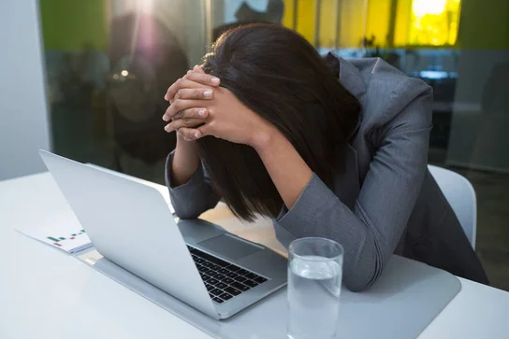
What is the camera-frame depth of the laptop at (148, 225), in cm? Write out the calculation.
Opposite edges: (39, 153), (286, 282)
Actual size across the line of sight ≈ 42.5 cm
Size in the image = √((286 - 39)² + (282 - 153)²) = 279 px
Focal length ≈ 460 px
Distance = focal length · actual size / size in the image = 460 · 42.5 / 279 = 70.1 cm
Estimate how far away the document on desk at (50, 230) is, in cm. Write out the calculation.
Opposite edges: (19, 232), (74, 214)
Actual size across the line of sight ≈ 12.3 cm
Size in the image = √((74 - 19)² + (232 - 214)²) = 58 px
Distance = focal length · actual size / size in the image = 460 · 12.3 / 58 = 97.6 cm
